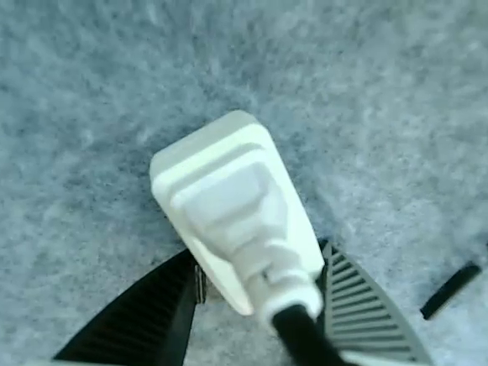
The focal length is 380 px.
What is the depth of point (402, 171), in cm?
10.6
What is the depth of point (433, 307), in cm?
12.7
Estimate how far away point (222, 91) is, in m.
0.10
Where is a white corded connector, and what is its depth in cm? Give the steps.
Position in the image: (224, 190)
Endpoints: (195, 131), (283, 308)
Apparent size = sqrt((283 - 195)^2 + (308 - 131)^2) = 198 px
True size ≈ 4.7 cm
Distance from the camera = focal length * true size / apparent size = 380 * 4.7 / 198 = 9.0 cm
